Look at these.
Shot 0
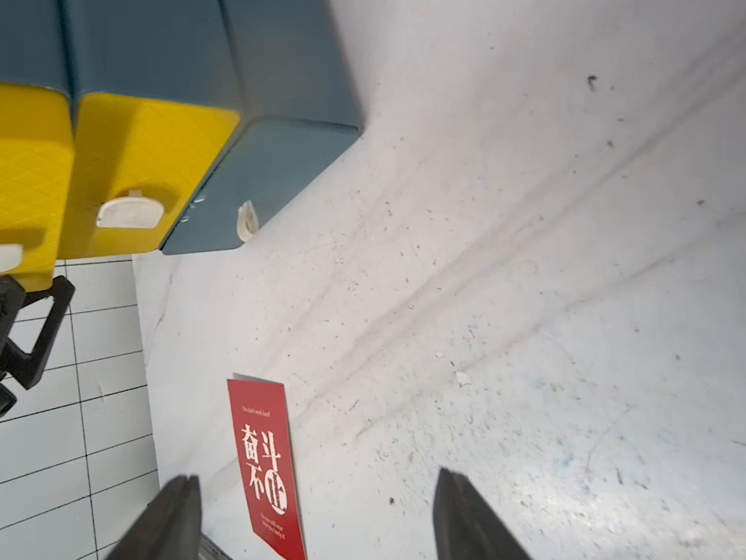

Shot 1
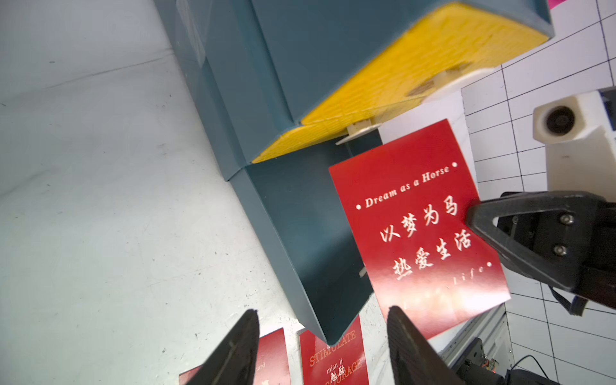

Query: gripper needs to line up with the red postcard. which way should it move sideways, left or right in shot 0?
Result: left
